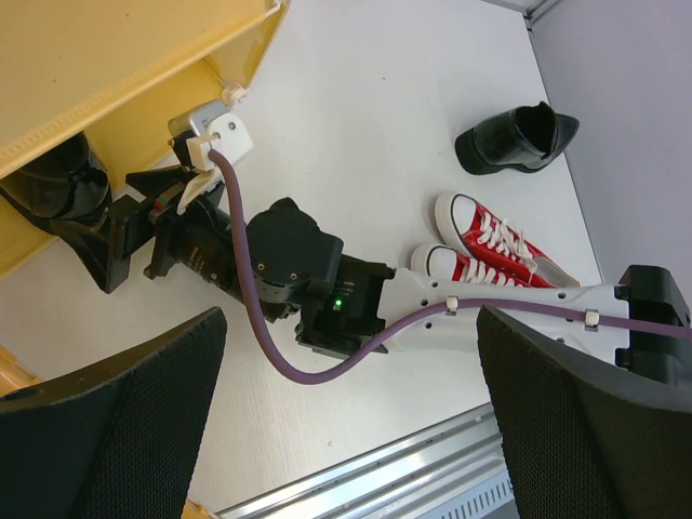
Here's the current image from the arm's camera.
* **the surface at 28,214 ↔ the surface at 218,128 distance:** 19 cm
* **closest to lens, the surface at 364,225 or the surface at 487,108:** the surface at 364,225
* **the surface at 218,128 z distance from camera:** 30 cm
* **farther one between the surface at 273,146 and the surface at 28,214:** the surface at 273,146
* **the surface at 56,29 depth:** 27 cm
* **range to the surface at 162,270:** 36 cm
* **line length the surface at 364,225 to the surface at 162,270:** 27 cm
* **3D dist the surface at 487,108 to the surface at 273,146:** 42 cm
